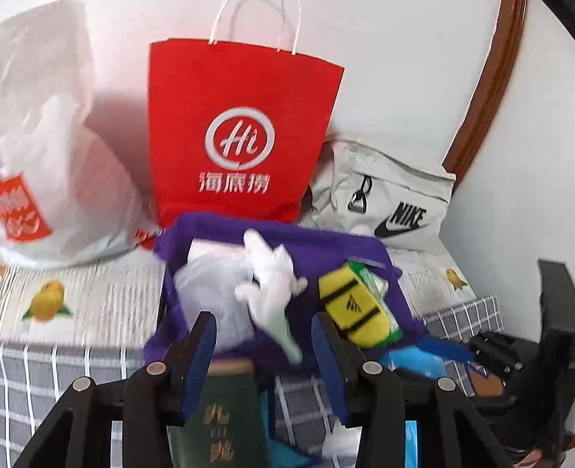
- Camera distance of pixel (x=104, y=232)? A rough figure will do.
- 0.27 metres
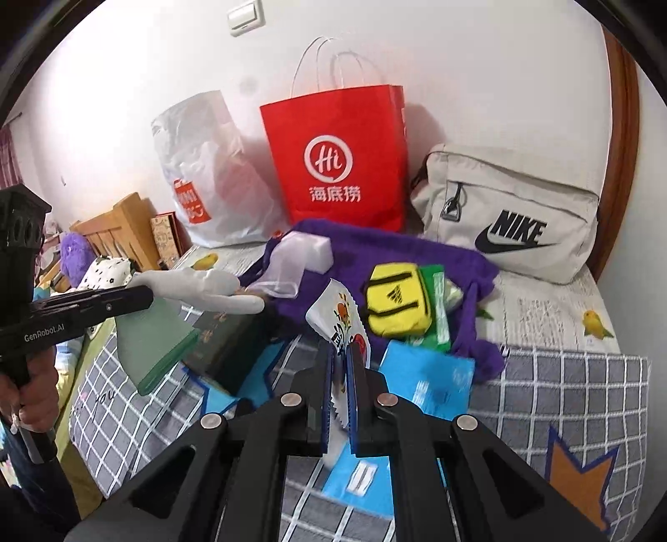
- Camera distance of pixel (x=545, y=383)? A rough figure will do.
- 0.21 metres
